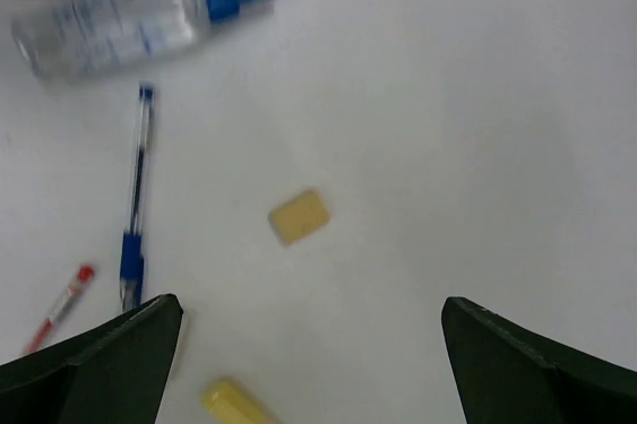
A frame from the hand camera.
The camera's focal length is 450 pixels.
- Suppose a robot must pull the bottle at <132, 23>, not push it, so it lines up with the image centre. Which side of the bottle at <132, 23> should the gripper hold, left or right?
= right
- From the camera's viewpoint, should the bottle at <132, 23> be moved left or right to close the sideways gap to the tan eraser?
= right
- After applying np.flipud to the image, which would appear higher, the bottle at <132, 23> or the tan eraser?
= the tan eraser
